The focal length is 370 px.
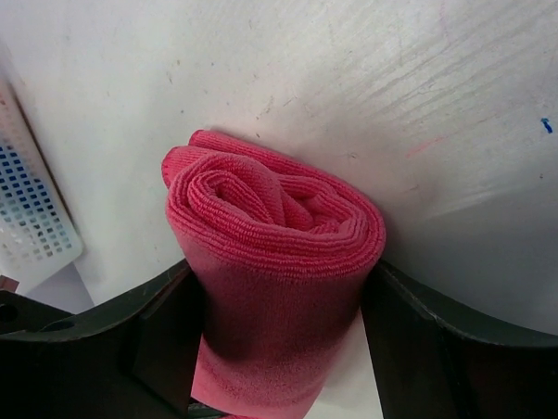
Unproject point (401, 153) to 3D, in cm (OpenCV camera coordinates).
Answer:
(4.1, -1.9, 12.0)

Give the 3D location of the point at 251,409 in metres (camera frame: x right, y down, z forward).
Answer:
(-0.011, 0.083, 0.150)

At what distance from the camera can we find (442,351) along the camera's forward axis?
0.227 feet

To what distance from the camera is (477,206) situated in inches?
4.23

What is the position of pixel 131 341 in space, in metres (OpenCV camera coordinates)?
(-0.031, 0.027, 0.075)

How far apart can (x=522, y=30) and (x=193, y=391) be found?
17.3 centimetres

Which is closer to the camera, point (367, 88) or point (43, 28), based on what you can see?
point (367, 88)

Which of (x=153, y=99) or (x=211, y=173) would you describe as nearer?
(x=211, y=173)

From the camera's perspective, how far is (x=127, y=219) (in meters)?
0.361

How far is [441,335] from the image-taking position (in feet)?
0.230

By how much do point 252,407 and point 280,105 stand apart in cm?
12.6

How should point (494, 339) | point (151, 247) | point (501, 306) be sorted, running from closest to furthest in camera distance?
point (494, 339), point (501, 306), point (151, 247)

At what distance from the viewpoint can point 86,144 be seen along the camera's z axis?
1.214 ft

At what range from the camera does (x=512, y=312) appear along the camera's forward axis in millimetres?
111

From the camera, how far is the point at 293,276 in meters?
0.106

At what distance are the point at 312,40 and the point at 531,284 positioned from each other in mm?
106

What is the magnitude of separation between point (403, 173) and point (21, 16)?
0.432m

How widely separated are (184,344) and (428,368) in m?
0.072

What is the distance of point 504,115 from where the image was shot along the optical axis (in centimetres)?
9.4

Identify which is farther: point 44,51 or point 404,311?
point 44,51

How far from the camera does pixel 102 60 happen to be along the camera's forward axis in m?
0.269

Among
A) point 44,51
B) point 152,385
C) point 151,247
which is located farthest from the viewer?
point 44,51
